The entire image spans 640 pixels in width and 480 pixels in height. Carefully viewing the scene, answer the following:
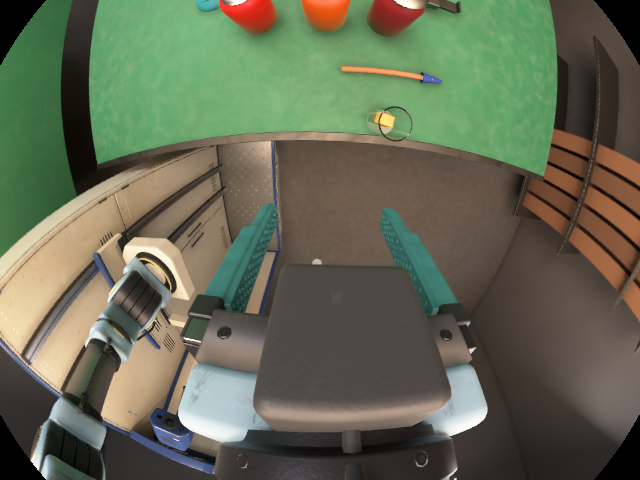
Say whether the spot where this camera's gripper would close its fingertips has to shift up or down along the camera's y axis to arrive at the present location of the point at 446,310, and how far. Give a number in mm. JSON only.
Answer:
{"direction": "down", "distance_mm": 48}

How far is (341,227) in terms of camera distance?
1554 mm

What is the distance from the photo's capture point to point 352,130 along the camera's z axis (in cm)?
51.3

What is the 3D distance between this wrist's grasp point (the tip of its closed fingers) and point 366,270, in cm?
12.1

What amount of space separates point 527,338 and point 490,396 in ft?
2.246

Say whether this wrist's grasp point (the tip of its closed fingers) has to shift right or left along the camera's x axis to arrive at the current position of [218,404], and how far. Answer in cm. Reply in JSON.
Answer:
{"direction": "left", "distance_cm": 3.1}

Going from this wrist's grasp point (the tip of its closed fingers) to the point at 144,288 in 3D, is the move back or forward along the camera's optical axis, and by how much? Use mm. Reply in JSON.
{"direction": "forward", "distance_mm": 202}

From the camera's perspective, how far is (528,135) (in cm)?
45.1

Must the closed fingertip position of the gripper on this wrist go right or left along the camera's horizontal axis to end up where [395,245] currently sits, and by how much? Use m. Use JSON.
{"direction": "right", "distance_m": 0.039}

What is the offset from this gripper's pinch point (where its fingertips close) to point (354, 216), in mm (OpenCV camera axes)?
(232, -144, 1339)

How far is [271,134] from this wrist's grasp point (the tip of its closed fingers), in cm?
45.1

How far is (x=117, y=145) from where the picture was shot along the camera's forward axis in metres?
0.492

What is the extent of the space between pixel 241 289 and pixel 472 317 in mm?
2921

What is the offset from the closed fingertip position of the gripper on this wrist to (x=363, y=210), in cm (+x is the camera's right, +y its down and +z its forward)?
(29.2, -18.4, 131.3)

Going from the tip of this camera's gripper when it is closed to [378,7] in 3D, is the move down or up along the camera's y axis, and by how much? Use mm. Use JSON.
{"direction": "up", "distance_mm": 448}

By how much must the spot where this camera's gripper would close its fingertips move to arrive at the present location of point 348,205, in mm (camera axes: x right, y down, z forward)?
(185, -214, 1296)

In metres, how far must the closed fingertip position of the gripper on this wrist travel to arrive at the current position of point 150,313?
0.456

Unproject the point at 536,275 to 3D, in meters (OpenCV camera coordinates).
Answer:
(1.879, 0.308, 1.225)

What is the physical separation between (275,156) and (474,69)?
105.1cm

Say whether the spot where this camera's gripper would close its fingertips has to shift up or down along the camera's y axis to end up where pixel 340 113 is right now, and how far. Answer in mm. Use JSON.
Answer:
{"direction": "up", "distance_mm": 300}
